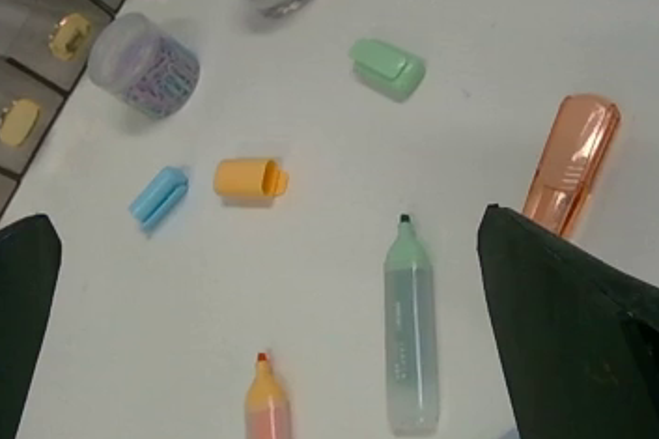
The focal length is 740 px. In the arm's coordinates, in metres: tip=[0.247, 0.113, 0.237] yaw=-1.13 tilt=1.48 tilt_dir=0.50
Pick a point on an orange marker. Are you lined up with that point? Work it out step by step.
Orange marker: at (266, 406)
Spot straight below the gripper: (573, 422)
Offset right in the picture ≈ -0.146 m
Offset up in the picture ≈ 0.025 m
Picture right, in the arm's axes = (cos(yaw), sin(yaw)) = (cos(-1.13), sin(-1.13)) = (0.427, -0.904)
Picture up, in the arm's axes = (-sin(yaw), cos(yaw)) = (0.904, 0.427)
Move = offset right · picture right + offset up · picture up = -0.146 · (0.427, -0.904) + 0.025 · (0.904, 0.427) = (-0.040, 0.143) m
Target = tip + move = (0.247, 0.113) + (-0.040, 0.143) = (0.207, 0.256) m
Length of the move = √((-0.040)² + 0.143²) = 0.148 m
Lined up (within 0.02 m)? 0.148 ≥ 0.02, so no
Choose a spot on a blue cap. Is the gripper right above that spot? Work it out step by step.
Blue cap: at (167, 189)
Spot straight below the gripper: (573, 422)
Offset right in the picture ≈ -0.219 m
Offset up in the picture ≈ 0.168 m
Picture right, in the arm's axes = (cos(yaw), sin(yaw)) = (cos(-1.13), sin(-1.13)) = (0.427, -0.904)
Picture up, in the arm's axes = (-sin(yaw), cos(yaw)) = (0.904, 0.427)
Move = offset right · picture right + offset up · picture up = -0.219 · (0.427, -0.904) + 0.168 · (0.904, 0.427) = (0.058, 0.270) m
Target = tip + move = (0.247, 0.113) + (0.058, 0.270) = (0.305, 0.383) m
Length of the move = √(0.058² + 0.270²) = 0.276 m
Lined up (within 0.02 m)? 0.276 ≥ 0.02, so no
